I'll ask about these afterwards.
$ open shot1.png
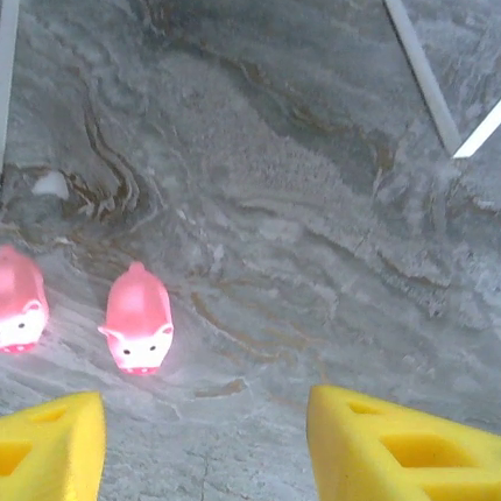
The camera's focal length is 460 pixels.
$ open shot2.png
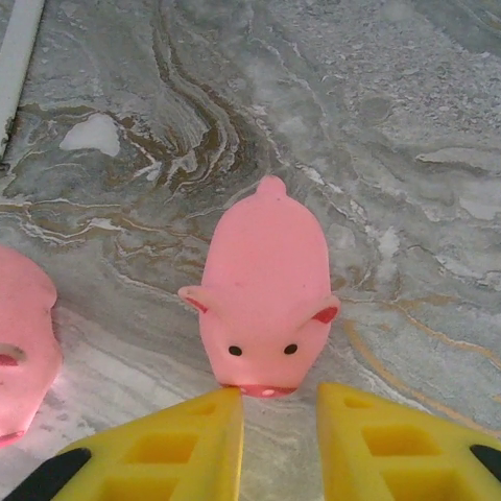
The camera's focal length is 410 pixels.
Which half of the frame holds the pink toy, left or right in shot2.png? left
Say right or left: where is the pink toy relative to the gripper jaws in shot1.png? left
